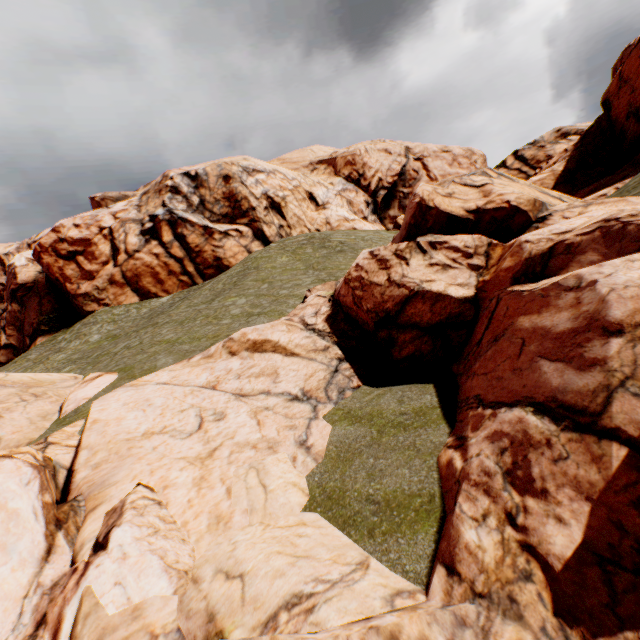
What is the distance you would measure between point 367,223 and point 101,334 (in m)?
37.6

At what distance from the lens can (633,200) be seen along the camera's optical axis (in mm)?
11000

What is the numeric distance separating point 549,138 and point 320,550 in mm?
71402

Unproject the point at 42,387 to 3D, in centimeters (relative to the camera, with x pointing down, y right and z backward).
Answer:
(338, -1392, -1605)

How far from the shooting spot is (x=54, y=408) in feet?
45.9

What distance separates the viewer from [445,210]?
1323cm

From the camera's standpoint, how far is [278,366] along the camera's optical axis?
39.3ft

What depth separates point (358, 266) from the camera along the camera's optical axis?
1318 centimetres

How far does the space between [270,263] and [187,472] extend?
78.8 ft

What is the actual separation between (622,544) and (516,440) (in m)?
1.70

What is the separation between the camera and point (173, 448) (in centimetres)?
851

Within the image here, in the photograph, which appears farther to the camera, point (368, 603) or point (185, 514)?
point (185, 514)

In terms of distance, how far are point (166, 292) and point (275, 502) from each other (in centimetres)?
3397

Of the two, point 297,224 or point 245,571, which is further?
point 297,224

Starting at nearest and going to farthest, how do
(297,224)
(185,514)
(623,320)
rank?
(623,320), (185,514), (297,224)

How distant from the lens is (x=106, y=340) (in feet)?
89.1

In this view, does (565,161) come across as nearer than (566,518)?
No

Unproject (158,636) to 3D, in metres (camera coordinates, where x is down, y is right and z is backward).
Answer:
(4.57, -2.33, -4.62)

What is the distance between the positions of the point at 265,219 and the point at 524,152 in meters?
44.4

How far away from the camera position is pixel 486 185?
14398 mm

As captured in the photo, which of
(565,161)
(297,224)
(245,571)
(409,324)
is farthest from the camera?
(297,224)

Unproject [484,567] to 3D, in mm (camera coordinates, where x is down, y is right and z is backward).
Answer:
(3329, 2213, -4305)

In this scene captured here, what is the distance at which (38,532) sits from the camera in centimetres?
572
